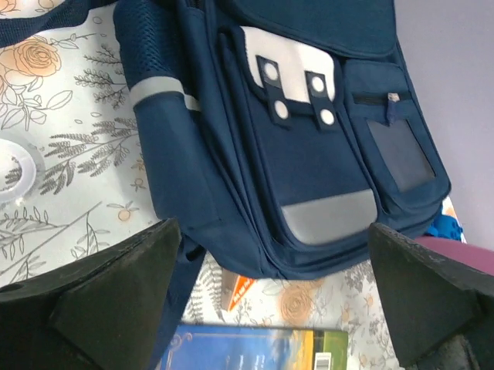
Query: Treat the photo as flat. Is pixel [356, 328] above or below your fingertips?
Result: Below
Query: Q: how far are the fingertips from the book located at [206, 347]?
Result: 17.1 cm
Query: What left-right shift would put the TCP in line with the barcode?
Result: Right 5.4 cm
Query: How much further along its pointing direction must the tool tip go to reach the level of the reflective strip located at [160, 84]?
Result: 10.1 cm
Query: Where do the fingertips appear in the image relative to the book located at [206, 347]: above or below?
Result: Above
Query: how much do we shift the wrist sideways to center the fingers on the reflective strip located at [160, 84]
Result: Left 6.9 cm
